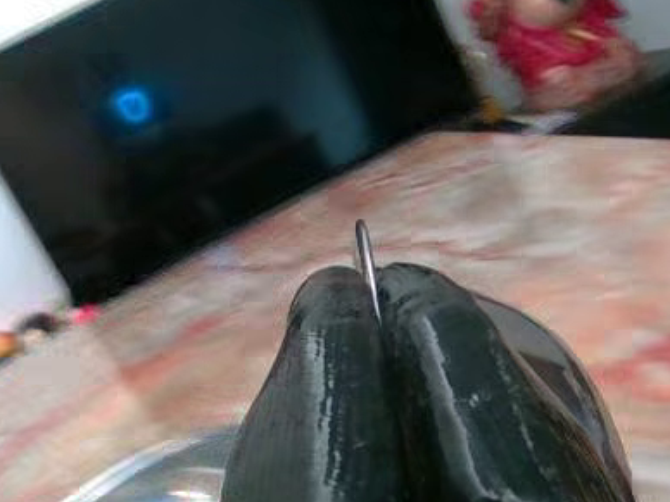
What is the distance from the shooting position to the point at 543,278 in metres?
0.462

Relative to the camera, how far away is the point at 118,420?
57.7 cm

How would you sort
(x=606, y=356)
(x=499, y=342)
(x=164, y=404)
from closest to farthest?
(x=499, y=342) < (x=606, y=356) < (x=164, y=404)

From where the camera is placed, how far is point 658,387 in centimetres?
31.6

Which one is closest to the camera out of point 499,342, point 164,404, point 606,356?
point 499,342

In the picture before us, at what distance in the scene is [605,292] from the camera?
1.355ft

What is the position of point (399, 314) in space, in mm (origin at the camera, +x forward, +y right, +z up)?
(79, 7, -7)

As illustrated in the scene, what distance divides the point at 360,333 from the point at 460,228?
0.555 m

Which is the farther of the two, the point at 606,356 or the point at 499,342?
the point at 606,356

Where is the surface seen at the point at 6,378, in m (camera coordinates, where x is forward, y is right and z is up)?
(0.904, -0.444, -0.172)

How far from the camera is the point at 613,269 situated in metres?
0.431

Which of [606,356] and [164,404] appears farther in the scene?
[164,404]

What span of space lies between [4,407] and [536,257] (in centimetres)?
62.8

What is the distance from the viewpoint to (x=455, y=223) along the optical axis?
0.635 meters

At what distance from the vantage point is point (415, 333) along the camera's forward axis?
0.074 metres

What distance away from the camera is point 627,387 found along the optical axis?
32.5 cm

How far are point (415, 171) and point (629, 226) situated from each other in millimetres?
438

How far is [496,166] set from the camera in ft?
2.484

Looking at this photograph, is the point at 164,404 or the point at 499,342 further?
the point at 164,404

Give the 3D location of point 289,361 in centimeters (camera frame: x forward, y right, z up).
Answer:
(7.4, -0.5, -1.2)

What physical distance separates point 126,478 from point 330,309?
298 millimetres
